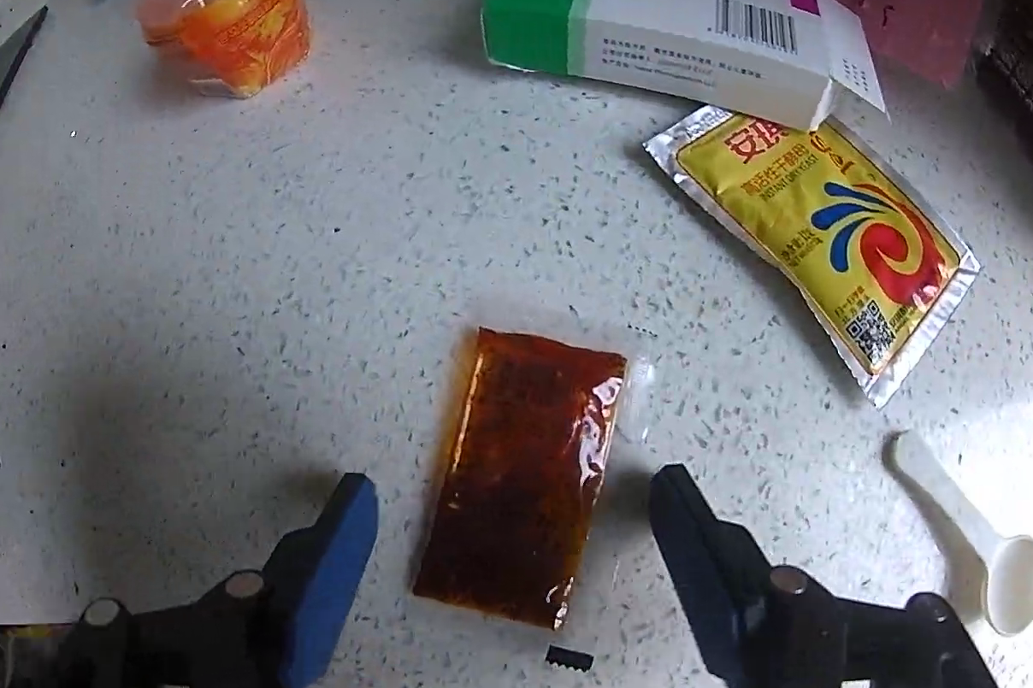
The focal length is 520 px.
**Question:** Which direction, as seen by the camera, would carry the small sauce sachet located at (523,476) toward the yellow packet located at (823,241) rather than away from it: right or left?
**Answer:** right

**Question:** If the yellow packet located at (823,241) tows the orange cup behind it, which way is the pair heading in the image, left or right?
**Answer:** right

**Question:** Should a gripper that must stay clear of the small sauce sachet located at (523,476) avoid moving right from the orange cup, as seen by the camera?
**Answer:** yes

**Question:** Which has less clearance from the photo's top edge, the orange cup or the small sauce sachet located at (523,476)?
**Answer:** the orange cup

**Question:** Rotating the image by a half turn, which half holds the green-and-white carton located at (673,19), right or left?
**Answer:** left

